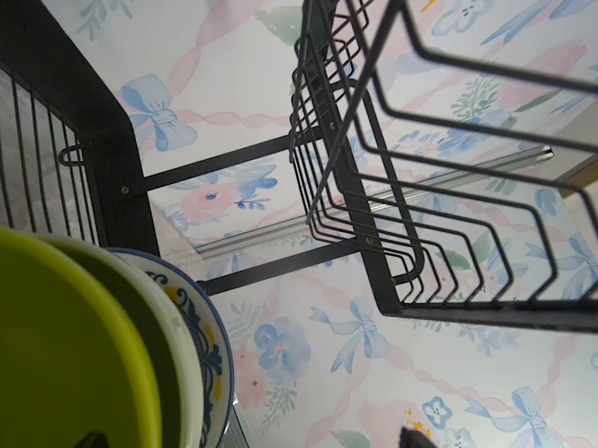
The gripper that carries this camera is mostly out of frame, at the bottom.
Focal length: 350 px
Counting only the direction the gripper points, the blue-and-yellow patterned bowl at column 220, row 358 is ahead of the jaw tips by 0.063m.
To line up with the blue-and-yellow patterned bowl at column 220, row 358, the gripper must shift left.
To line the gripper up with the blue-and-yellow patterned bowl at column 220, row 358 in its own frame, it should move 0.017m left and 0.031m down.
